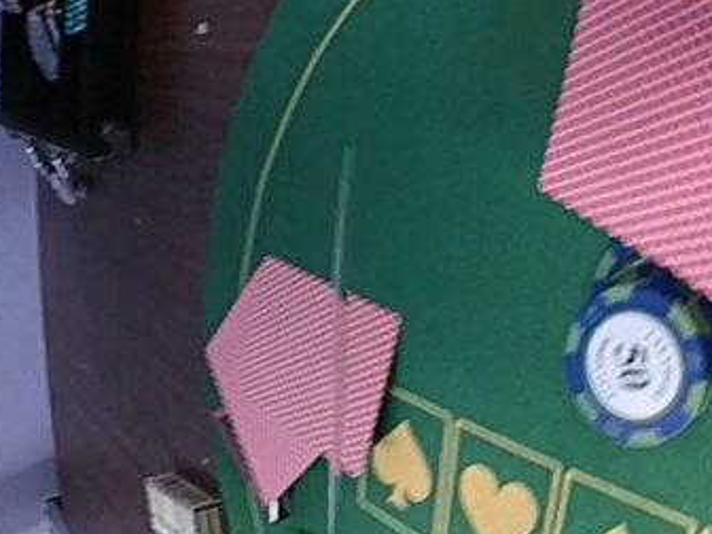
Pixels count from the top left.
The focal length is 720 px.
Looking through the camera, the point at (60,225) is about 582 millimeters away.
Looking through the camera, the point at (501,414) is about 216 millimeters away.
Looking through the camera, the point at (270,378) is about 303 millimeters away.
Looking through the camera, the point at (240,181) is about 323 millimeters away.
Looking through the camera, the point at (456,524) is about 236 millimeters away.
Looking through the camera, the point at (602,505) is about 188 millimeters away.
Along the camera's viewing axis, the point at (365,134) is 251 millimeters out.
